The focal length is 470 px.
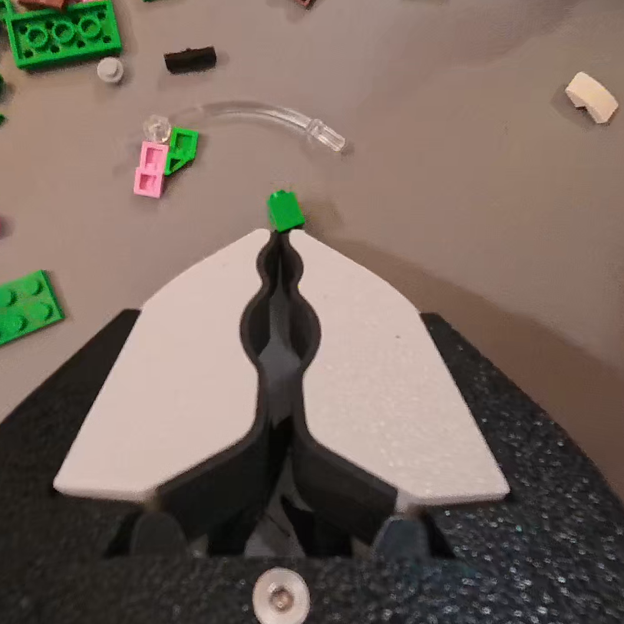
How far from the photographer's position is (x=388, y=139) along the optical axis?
0.498ft

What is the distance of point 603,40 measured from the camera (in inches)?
6.39

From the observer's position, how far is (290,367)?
0.483 feet

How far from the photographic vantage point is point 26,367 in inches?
5.34

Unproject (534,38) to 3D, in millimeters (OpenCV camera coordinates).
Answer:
(74, -93, 159)

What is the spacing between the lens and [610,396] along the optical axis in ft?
0.533

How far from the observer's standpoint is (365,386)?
0.269ft

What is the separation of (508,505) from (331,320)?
4.2cm

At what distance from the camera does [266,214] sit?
146mm

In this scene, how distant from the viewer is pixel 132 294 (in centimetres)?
14.0

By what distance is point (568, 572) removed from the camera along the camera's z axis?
0.201 feet

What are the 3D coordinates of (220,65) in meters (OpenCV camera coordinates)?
(-0.030, -0.080, 0.144)

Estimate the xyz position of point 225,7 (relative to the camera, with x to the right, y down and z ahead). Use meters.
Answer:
(-0.029, -0.099, 0.144)
